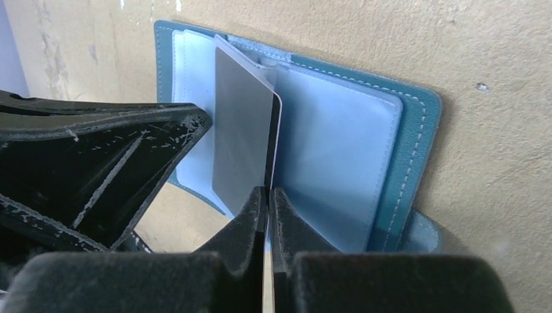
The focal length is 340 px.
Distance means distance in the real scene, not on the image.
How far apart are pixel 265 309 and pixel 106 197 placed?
0.11m

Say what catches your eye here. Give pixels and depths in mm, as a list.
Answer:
- grey credit card [243,144]: 162 mm

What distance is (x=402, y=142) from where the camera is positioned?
0.362ft

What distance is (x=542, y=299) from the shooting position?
9.7 cm

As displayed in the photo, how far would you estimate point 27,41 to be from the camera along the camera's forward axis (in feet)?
1.48

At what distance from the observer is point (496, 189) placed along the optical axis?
9.7cm

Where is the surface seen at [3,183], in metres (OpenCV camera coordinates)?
(-0.097, 0.010, 0.119)

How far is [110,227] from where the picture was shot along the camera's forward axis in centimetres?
15.5

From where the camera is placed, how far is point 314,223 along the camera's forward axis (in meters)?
0.15

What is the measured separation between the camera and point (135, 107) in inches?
6.19

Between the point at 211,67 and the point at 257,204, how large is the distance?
86 millimetres

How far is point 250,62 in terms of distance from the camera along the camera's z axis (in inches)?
5.81

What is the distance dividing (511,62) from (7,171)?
16.2 cm

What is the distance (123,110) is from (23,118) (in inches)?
1.51

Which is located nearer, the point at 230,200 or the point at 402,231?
the point at 402,231

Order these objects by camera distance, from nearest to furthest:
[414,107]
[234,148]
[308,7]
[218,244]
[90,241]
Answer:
1. [218,244]
2. [414,107]
3. [308,7]
4. [90,241]
5. [234,148]

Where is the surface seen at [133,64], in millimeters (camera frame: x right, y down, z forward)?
(-102, -65, 240)

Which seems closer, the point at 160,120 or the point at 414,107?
the point at 414,107
